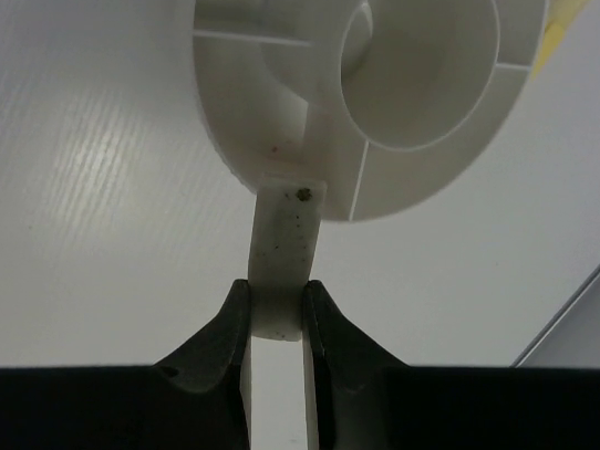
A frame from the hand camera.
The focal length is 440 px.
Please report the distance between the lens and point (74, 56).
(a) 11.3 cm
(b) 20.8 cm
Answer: (b)
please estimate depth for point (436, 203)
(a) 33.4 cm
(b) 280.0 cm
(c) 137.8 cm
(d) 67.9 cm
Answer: (a)
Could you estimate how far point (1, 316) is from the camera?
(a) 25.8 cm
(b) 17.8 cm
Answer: (a)
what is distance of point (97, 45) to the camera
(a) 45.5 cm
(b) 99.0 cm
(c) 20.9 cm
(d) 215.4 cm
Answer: (c)
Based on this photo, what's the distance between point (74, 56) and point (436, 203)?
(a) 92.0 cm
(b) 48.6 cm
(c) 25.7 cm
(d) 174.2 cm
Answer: (c)
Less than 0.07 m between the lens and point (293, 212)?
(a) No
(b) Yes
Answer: (a)
